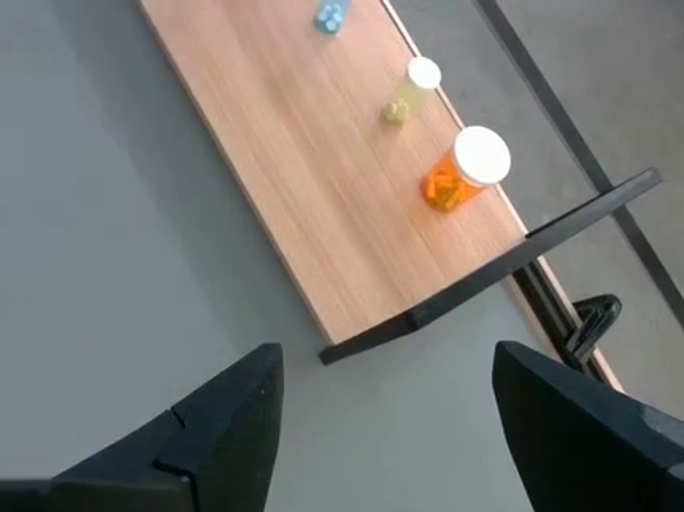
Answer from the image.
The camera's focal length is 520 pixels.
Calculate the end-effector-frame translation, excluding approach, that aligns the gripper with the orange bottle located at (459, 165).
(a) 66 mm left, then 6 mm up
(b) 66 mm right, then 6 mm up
b

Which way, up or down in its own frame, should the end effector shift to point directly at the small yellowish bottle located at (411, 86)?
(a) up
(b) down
a

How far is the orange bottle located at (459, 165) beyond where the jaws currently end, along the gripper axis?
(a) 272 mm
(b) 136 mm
a

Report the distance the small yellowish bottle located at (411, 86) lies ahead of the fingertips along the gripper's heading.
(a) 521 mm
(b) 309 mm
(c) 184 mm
b

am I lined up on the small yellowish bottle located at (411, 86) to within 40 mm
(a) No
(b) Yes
a

